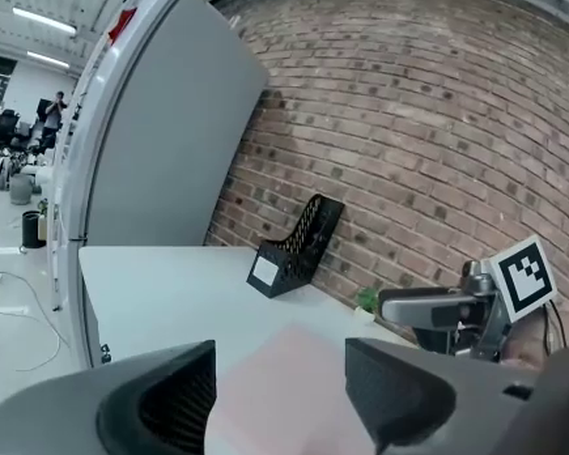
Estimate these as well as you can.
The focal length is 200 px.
Is pixel (153, 113) further back in the scene than pixel (132, 259)?
Answer:
Yes.
Tell me whether pixel (277, 306) is closer to the camera than pixel (318, 207).
Answer:
Yes.
What is the depth value of pixel (455, 178)? (in inches) Round it.
Answer:
Roughly 20 in.
